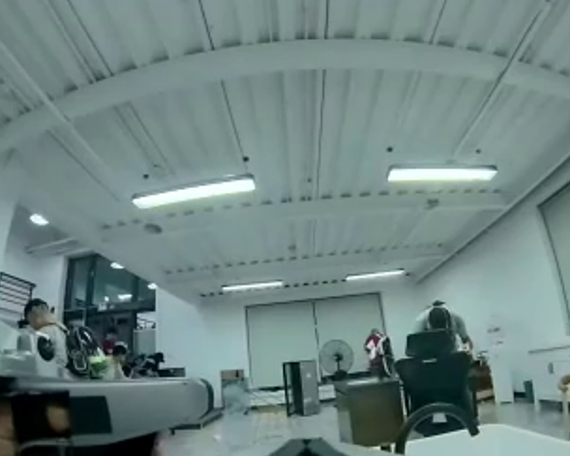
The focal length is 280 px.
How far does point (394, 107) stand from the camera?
7.717 feet

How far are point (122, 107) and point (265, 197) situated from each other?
1.85 m

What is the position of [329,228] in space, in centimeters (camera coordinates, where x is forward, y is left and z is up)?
(426.1, -65.7, 1.1)

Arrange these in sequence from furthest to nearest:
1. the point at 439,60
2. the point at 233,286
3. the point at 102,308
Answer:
the point at 102,308 > the point at 233,286 > the point at 439,60

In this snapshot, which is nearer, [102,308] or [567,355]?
[567,355]

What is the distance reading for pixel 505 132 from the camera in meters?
2.47

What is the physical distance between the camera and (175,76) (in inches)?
72.10

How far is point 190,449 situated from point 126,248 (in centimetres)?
310.4

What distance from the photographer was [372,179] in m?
3.28

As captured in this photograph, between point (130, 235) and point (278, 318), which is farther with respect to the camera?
point (278, 318)

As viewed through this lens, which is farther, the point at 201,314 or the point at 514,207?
the point at 201,314

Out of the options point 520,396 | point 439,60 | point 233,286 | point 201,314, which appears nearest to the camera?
point 439,60

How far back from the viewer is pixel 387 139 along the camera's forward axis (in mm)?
2711

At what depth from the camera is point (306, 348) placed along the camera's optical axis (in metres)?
5.57

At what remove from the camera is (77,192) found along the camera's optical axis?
114.39 inches

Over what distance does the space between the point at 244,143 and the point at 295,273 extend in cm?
304.2

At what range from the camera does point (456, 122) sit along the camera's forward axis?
2467 mm

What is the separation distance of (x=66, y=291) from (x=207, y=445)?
290.64 inches

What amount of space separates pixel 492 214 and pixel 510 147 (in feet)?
4.62

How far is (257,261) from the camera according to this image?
523.1 cm

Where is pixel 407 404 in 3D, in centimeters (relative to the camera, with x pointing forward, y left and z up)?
(176.1, -95.3, -131.8)

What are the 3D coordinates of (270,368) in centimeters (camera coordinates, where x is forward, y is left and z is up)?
(553.7, 33.7, -298.2)

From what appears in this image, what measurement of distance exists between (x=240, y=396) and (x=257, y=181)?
4.78m
